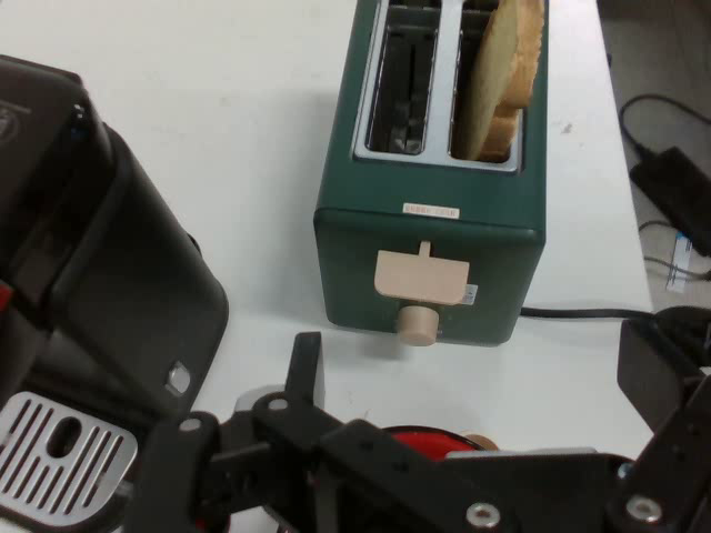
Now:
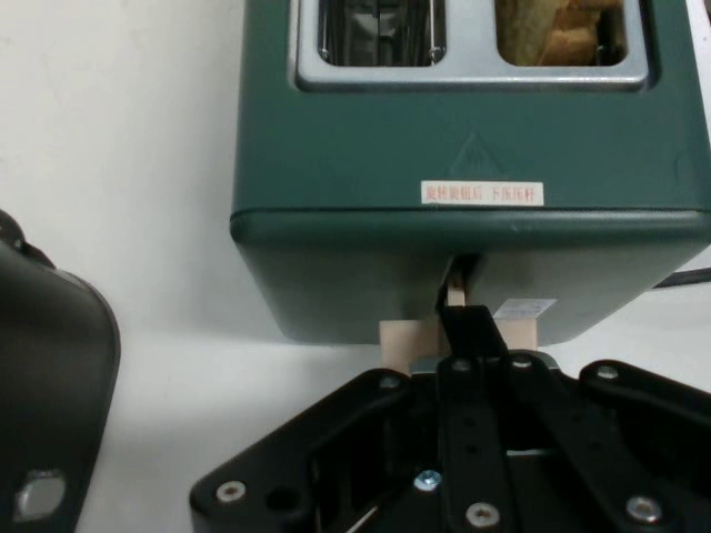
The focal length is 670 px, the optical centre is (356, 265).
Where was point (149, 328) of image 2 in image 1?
[246, 309]
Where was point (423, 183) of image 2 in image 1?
[404, 204]
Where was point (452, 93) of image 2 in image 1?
[424, 167]
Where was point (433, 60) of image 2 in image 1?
[417, 153]
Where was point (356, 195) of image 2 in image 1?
[373, 206]
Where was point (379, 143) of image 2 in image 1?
[387, 185]
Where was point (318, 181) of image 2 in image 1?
[356, 199]
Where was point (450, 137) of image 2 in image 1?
[420, 186]
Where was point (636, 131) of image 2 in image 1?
[507, 192]
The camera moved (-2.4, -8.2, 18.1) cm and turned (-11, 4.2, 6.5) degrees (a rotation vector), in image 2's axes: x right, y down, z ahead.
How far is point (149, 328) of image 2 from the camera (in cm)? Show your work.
Same point in image 1: (246, 309)
Lens distortion: small
With the camera's turn undone = (246, 309) rotated by (11, -4.2, -6.5) degrees = (193, 195)
Parallax in y = 195 - 328 = -133 px
Pixels from centre = 195 - 265 = -70 px
Depth = (focal length * move down - pixels from centre * move ahead) / parallax = (670 * (-8.2) - (-70) * 18.1) / (-133) = (-5494 - (-1267)) / (-133) = -4227 / (-133) = 31.8 cm
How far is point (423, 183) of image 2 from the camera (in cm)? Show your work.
Same point in image 1: (404, 204)
Lens distortion: small
With the camera's turn undone = (404, 204) rotated by (11, -4.2, -6.5) degrees = (341, 68)
Parallax in y = 68 - 183 = -115 px
Pixels from centre = 68 - 265 = -197 px
Depth = (focal length * move down - pixels from centre * move ahead) / parallax = (670 * (-8.2) - (-197) * 18.1) / (-115) = (-5494 - (-3565.7)) / (-115) = -1928.3 / (-115) = 16.8 cm
